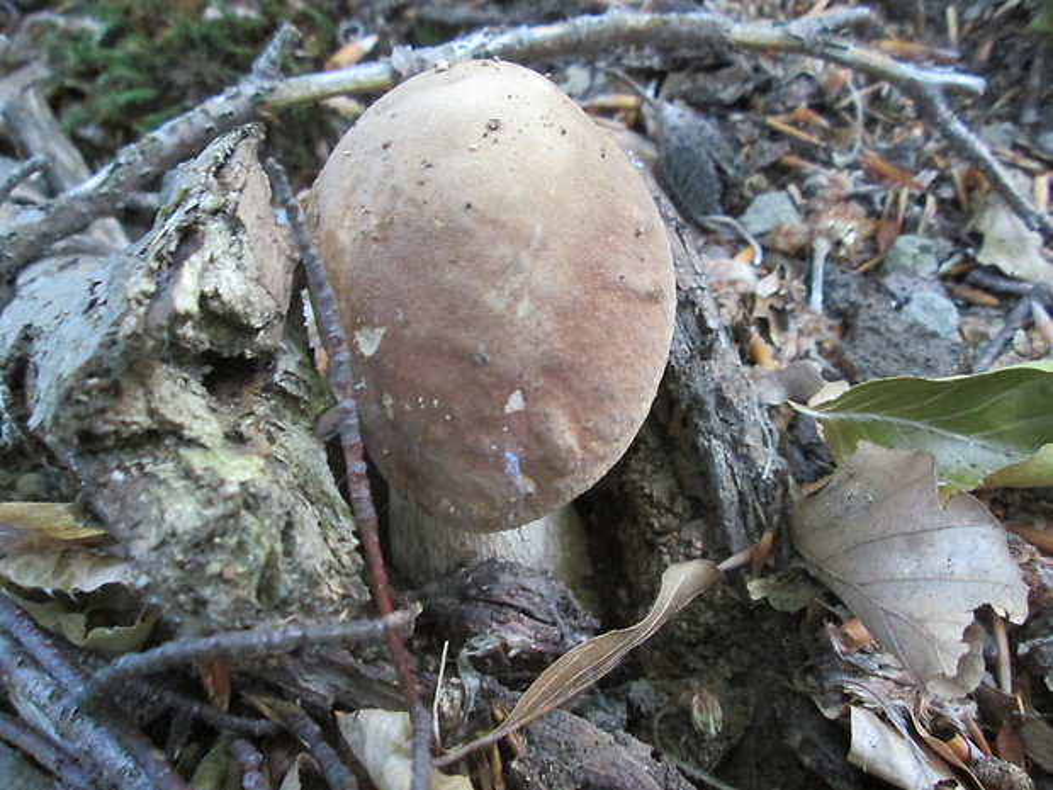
the bolete mushroom at (495, 296) span: 0.098 m
the bolete mushroom at (495, 296) grasp width: 0.066 m
farther one between the bolete mushroom at (495, 296) and the bare branch at (240, 648): the bolete mushroom
the dry brown leaf at (598, 654) z distance from camera: 0.220 m
